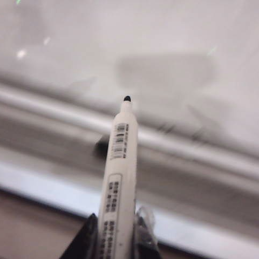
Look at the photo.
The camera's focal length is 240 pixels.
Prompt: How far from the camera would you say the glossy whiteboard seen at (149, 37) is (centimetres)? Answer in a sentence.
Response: Its depth is about 19.6 centimeters.

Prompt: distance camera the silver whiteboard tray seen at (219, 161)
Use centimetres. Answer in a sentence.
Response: I'd say 26.4 centimeters.

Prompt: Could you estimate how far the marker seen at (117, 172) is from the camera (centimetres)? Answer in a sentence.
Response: That's 10.8 centimeters.

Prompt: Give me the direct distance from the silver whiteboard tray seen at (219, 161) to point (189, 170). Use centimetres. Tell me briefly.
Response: Around 3.5 centimeters.

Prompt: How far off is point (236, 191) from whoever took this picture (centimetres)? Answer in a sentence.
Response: Point (236, 191) sits about 24.8 centimeters away.

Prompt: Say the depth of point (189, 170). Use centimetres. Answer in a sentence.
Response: The camera is 26.0 centimeters from point (189, 170).

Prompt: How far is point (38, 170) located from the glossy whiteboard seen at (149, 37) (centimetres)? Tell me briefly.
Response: Roughly 16.1 centimeters.

